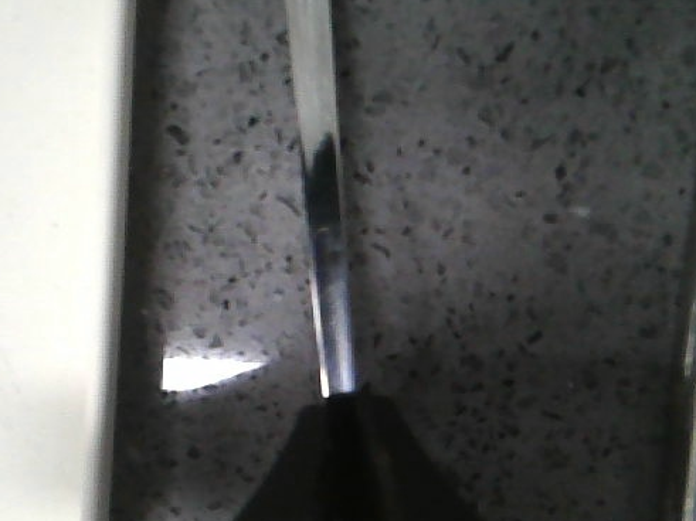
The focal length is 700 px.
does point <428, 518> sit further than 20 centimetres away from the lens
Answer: no
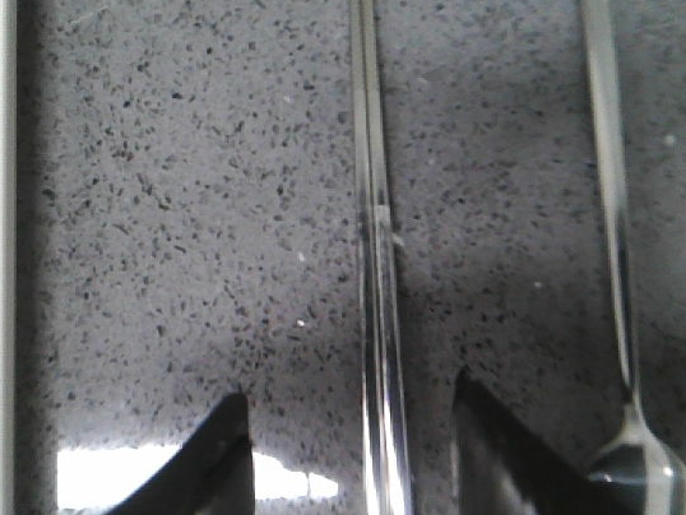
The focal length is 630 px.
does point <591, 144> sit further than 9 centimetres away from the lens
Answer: yes
